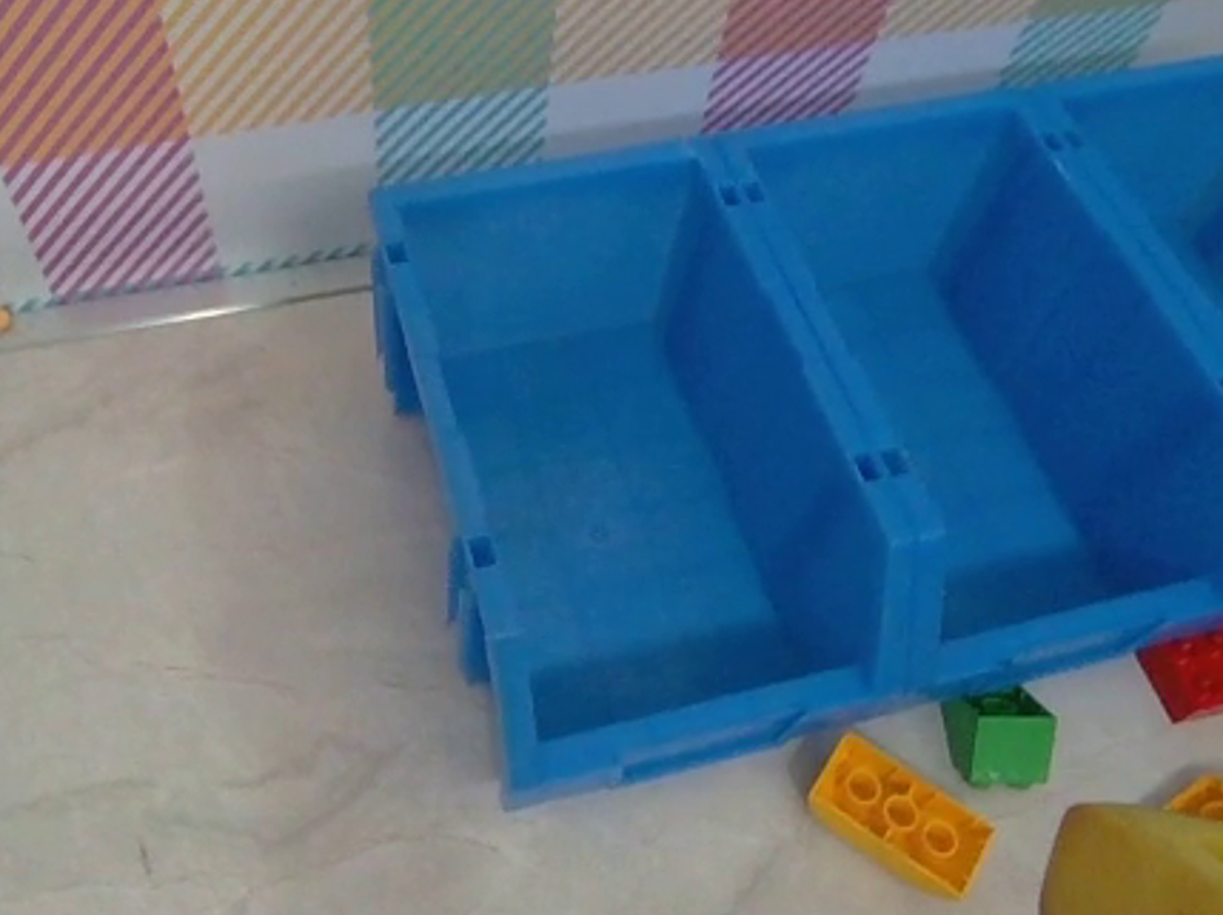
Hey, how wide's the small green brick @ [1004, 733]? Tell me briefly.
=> 4 centimeters or so.
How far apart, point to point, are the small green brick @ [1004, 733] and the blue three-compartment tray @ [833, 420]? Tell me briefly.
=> I'd say 15 centimeters.
